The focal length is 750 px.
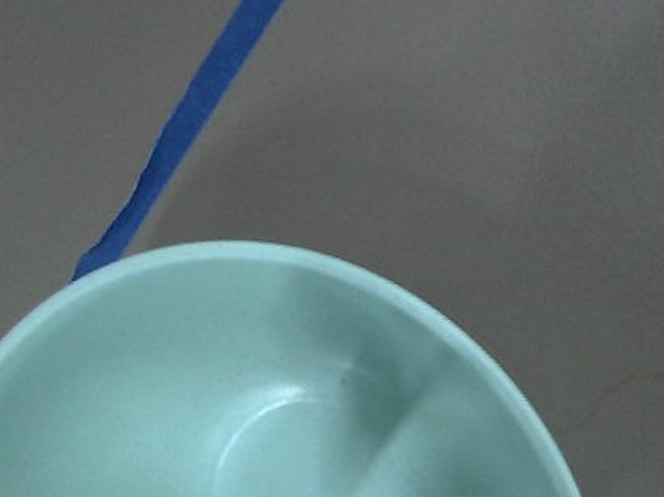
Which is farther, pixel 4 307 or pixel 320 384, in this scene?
pixel 4 307

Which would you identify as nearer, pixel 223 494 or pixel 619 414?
pixel 619 414

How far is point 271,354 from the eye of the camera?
178 mm

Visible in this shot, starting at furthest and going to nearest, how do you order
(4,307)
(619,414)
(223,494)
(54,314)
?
(4,307), (223,494), (619,414), (54,314)

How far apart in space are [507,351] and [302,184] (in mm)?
67

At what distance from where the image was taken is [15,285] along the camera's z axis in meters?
0.22

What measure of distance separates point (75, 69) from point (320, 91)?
0.234ft

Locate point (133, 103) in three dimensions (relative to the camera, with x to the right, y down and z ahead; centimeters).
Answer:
(-5.4, -4.0, 20.8)

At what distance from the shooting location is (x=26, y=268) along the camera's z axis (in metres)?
0.22

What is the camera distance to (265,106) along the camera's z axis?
19.7 cm

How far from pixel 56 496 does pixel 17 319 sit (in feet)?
0.22

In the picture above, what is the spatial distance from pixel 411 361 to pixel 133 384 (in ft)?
0.20

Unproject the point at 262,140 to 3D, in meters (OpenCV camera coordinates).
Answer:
(-0.018, -0.028, 0.198)

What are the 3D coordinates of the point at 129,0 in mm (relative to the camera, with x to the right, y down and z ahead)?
(-55, -68, 208)

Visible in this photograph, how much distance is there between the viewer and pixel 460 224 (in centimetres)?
18.4

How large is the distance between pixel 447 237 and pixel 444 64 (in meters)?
0.04

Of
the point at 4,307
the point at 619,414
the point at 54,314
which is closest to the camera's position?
the point at 54,314

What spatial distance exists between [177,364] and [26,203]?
78mm

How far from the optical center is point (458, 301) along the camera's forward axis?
0.18m

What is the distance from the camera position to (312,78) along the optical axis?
0.635 ft

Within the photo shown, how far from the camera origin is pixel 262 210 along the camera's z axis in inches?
7.80

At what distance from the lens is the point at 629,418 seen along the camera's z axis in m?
0.17

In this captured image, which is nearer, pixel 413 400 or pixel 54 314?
pixel 54 314
